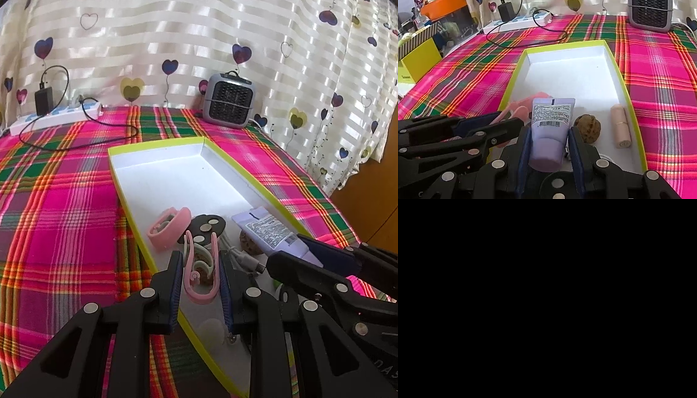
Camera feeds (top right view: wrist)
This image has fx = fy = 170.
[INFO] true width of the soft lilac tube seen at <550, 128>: 0.9 inches
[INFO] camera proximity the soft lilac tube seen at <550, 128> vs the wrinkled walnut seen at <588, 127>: the soft lilac tube
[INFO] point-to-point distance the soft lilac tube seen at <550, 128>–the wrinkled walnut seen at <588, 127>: 2.4 inches
